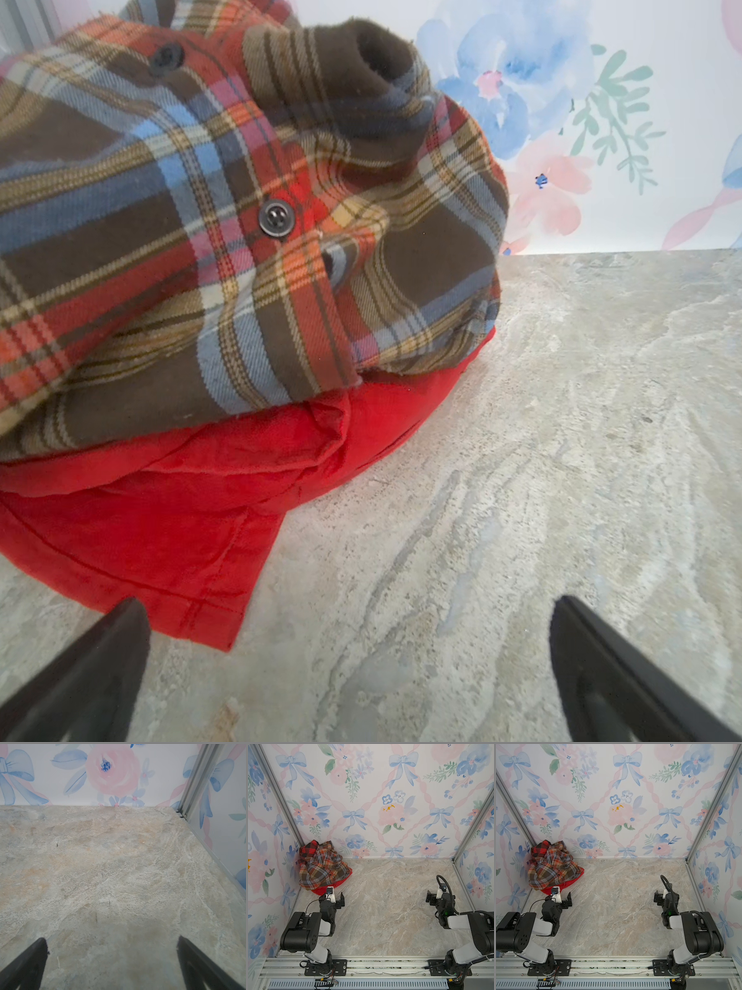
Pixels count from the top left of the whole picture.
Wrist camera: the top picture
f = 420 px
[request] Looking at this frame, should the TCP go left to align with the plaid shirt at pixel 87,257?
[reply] Yep
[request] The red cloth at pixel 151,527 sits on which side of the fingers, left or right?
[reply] Left
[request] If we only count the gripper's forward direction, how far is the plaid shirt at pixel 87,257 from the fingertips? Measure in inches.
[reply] 2.0 inches
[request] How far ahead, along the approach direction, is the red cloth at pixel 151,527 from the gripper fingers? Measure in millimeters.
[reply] 92 millimeters
